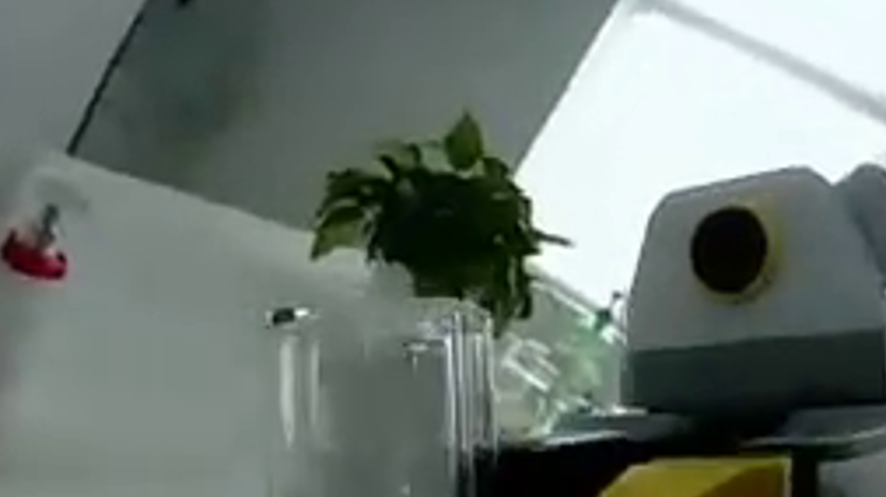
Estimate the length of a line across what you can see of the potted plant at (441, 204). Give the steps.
Real size ≈ 34.4 cm
Opposite edges: (347, 168), (546, 244)
Size in pixels = √((546 − 347)² + (244 − 168)²) = 213 px
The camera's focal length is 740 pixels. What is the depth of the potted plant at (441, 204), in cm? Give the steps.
Depth = focal length × real size ÷ size in pixels = 740 × 34.4 ÷ 213 = 119.5 cm
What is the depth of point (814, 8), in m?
2.184
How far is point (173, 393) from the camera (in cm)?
61.9
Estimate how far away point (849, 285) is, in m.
0.156
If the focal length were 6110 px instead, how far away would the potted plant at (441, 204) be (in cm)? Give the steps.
Depth = focal length × real size ÷ size in pixels = 6110 × 34.4 ÷ 213 = 986.8 cm
